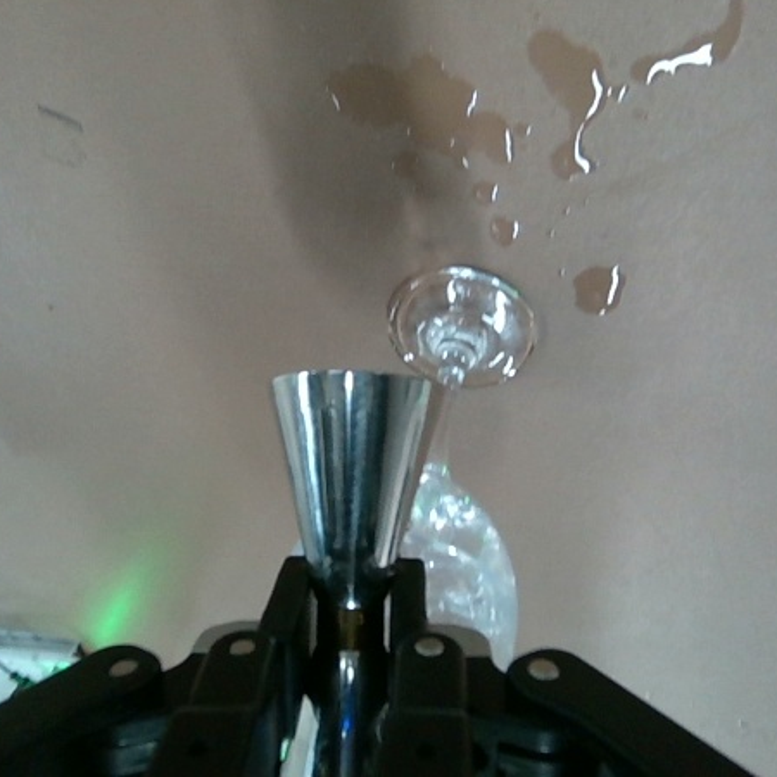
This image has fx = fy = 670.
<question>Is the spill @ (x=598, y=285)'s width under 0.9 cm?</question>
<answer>no</answer>
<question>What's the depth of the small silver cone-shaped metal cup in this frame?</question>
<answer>approx. 13.9 cm</answer>
